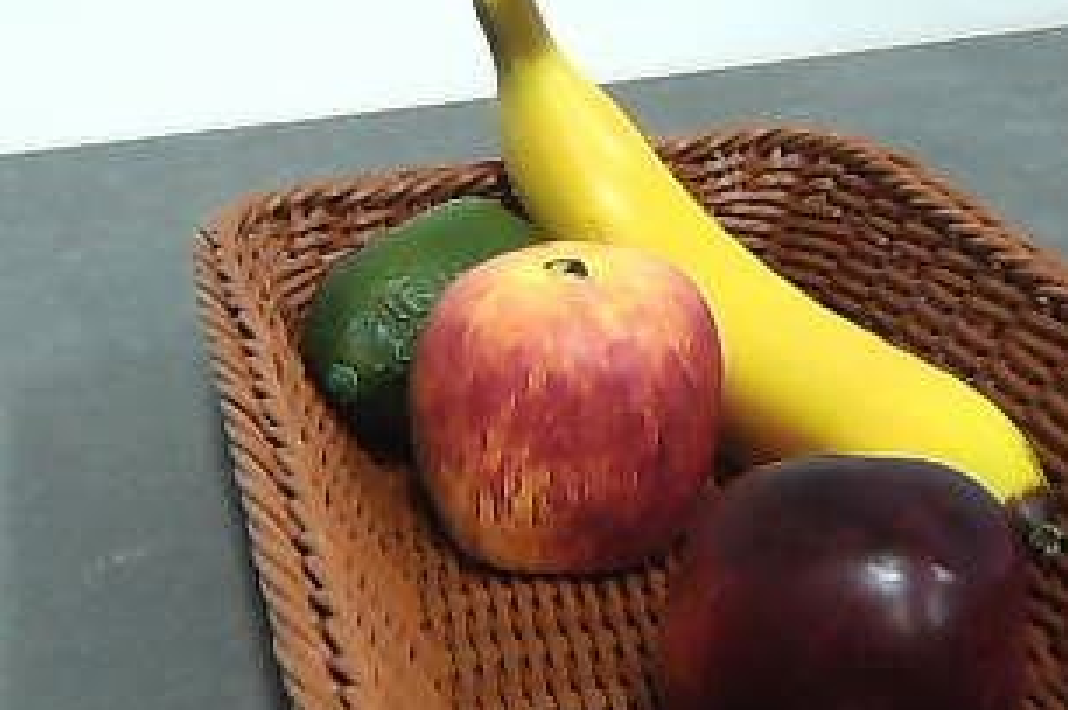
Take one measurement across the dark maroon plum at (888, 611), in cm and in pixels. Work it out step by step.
Physical size: about 6.1 cm
Edge pixels: (660, 641), (1028, 593)
Size in pixels = sqrt((1028 - 660)^2 + (641 - 593)^2) = 371 px
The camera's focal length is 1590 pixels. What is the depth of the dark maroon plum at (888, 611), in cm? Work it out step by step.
Depth = focal length * physical size / size in pixels = 1590 * 6.1 / 371 = 26.1 cm
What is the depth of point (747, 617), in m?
0.266
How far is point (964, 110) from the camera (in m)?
0.657
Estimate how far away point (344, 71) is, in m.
0.706
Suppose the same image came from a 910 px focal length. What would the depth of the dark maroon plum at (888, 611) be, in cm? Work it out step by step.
Depth = focal length * physical size / size in pixels = 910 * 6.1 / 371 = 15.0 cm
